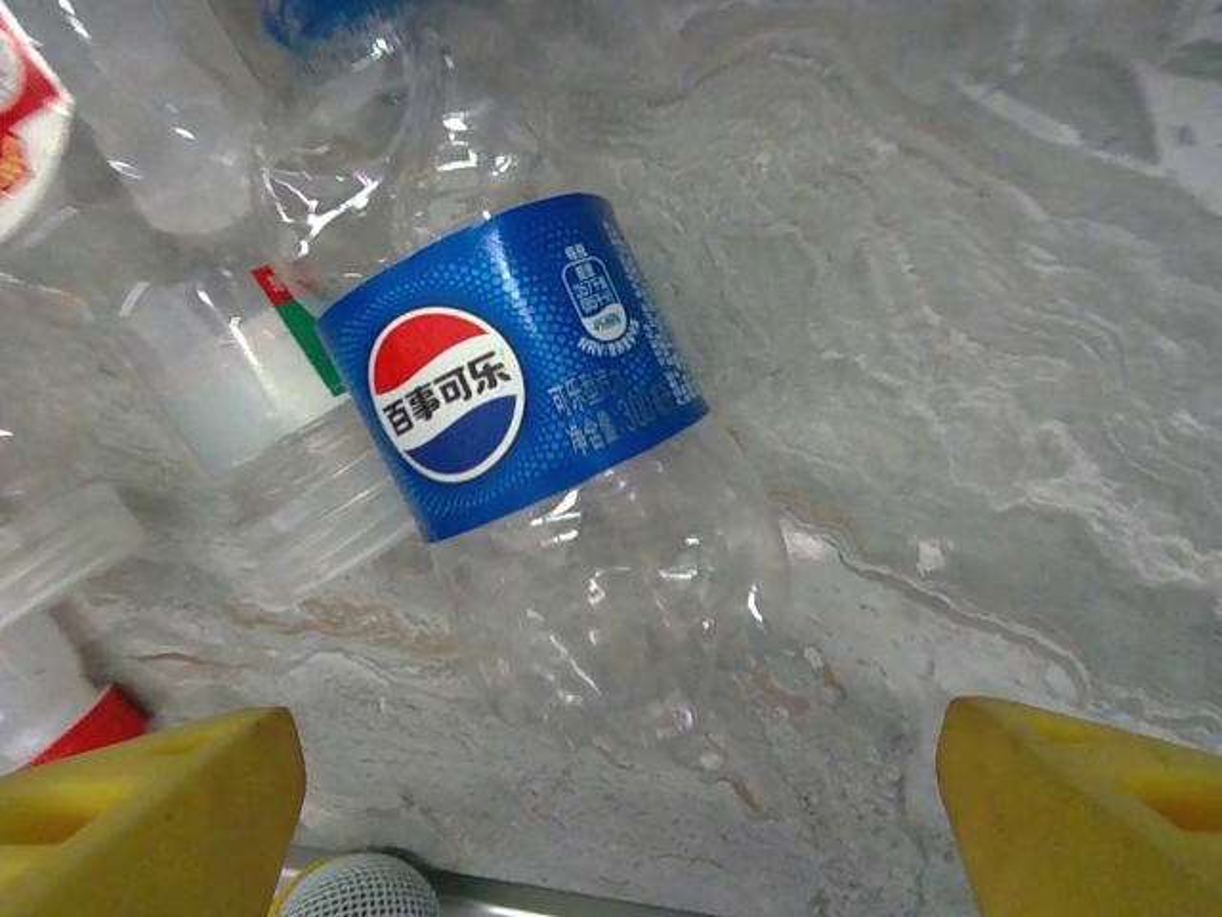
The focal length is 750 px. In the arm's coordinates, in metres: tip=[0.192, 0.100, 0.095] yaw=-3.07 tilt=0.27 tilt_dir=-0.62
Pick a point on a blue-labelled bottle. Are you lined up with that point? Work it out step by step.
Blue-labelled bottle: at (596, 516)
Where the gripper would land: (694, 515)
Gap right in the picture ≈ -0.023 m
Gap up in the picture ≈ -0.001 m
Picture right, in the arm's axes = (cos(yaw), sin(yaw)) = (cos(-3.07), sin(-3.07)) = (-0.997, -0.072)
Picture up, in the arm's axes = (-sin(yaw), cos(yaw)) = (0.072, -0.997)
Move = gap right × picture right + gap up × picture up = -0.023 × (-0.997, -0.072) + (-0.001) × (0.072, -0.997) = (0.023, 0.003) m
Goal = tip + move = (0.192, 0.100) + (0.023, 0.003) = (0.215, 0.103) m
Distance to move = √(0.023² + 0.003²) = 0.023 m
Lined up (within 0.02 m)? 0.023 ≥ 0.02, so no
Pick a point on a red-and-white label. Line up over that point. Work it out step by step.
Red-and-white label: at (35, 104)
Where the gripper would land: (694, 515)
Gap right in the picture ≈ -0.093 m
Gap up in the picture ≈ 0.083 m
Picture right, in the arm's axes = (cos(yaw), sin(yaw)) = (cos(-3.07), sin(-3.07)) = (-0.997, -0.072)
Picture up, in the arm's axes = (-sin(yaw), cos(yaw)) = (0.072, -0.997)
Move = gap right × picture right + gap up × picture up = -0.093 × (-0.997, -0.072) + 0.083 × (0.072, -0.997) = (0.099, -0.076) m
Goal = tip + move = (0.192, 0.100) + (0.099, -0.076) = (0.291, 0.024) m
Distance to move = √(0.099² + (-0.076)²) = 0.125 m
Already lined up (within 0.02 m)? 0.125 ≥ 0.02, so no
